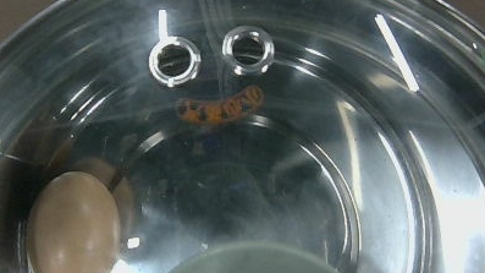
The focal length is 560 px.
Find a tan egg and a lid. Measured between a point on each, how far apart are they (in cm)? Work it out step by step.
Tan egg: at (73, 235), depth: about 25.0 cm
Lid: at (271, 104), depth: about 26.9 cm
Difference across the image: about 10.7 cm
Depth difference = 26.9 - 25.0 = 1.9 cm
Distance = sqrt(difference across the image^2 + depth difference^2) = sqrt(10.7^2 + 1.9^2) = 10.9 cm
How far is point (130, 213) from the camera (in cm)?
27.8
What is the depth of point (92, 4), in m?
0.188
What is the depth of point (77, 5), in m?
0.185
